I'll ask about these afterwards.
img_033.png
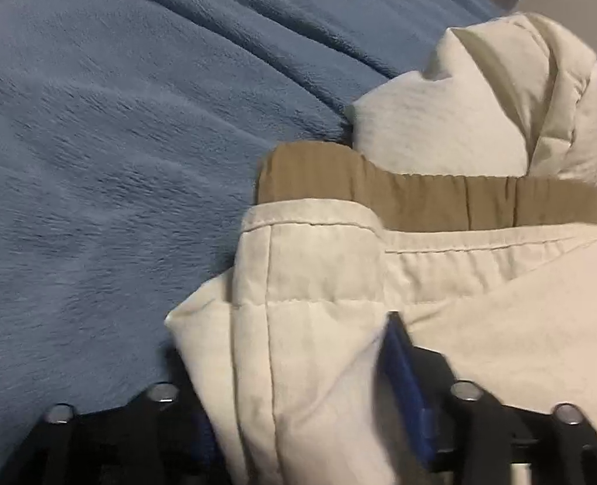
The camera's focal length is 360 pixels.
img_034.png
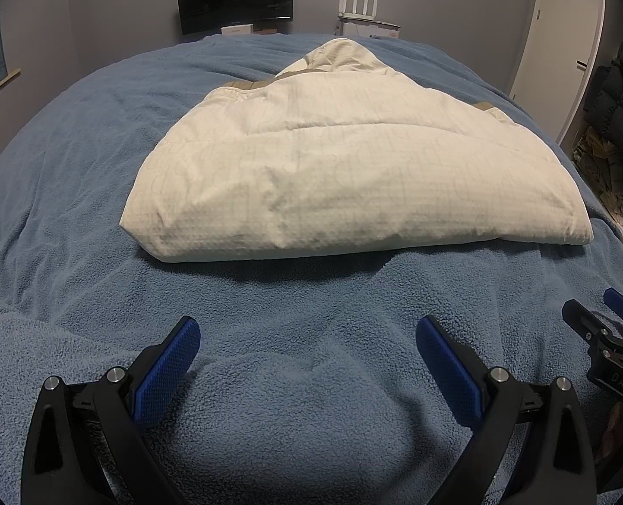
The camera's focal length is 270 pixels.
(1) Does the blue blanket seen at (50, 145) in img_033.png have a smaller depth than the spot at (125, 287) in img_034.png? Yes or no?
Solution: yes
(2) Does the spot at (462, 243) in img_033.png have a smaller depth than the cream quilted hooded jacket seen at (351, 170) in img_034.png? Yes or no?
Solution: yes
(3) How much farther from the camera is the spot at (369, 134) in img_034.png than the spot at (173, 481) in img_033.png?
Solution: 15.3 centimetres
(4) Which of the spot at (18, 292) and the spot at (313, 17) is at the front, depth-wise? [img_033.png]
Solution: the spot at (18, 292)
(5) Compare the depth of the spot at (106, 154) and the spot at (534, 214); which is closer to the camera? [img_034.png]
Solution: the spot at (534, 214)
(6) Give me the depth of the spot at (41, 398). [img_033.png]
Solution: approximately 8.7 centimetres
